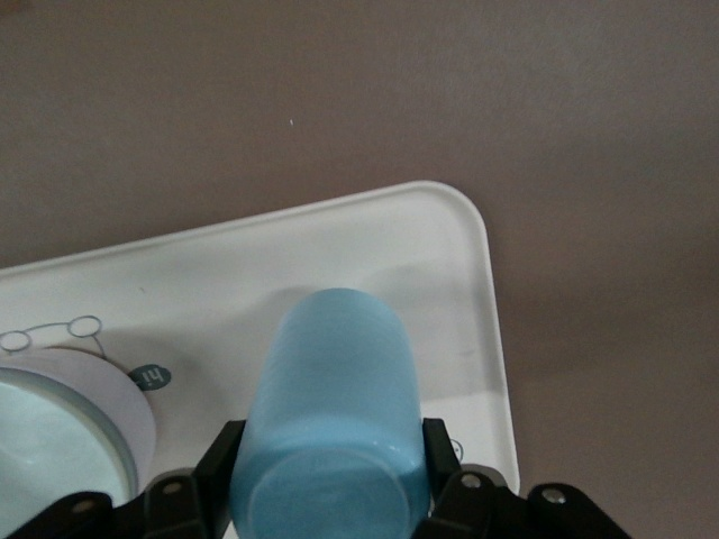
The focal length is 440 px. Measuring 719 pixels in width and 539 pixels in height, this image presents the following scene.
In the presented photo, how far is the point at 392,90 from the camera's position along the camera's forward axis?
216mm

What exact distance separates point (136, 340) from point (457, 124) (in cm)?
21.0

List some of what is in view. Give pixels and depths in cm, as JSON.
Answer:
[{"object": "light blue cup", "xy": [334, 421], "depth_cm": 11.6}]

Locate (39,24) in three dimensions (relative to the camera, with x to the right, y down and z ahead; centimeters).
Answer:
(-15.2, -11.8, 20.4)

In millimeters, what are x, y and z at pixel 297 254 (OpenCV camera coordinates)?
(-35, -11, 233)

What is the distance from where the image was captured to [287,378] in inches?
5.43

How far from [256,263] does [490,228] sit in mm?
127

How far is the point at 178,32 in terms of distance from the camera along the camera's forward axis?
0.206m

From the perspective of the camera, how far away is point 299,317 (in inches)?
7.09

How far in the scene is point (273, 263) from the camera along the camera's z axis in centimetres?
23.4

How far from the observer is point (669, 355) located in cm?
25.7

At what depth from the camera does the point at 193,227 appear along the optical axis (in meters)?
0.230

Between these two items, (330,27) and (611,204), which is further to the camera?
(611,204)

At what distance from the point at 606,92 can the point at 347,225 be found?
0.486 ft

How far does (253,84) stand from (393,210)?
9.4 centimetres

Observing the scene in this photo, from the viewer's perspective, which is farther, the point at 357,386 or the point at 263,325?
the point at 263,325

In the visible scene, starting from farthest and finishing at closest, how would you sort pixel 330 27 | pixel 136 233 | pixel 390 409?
pixel 136 233
pixel 330 27
pixel 390 409

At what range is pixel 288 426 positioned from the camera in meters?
0.116
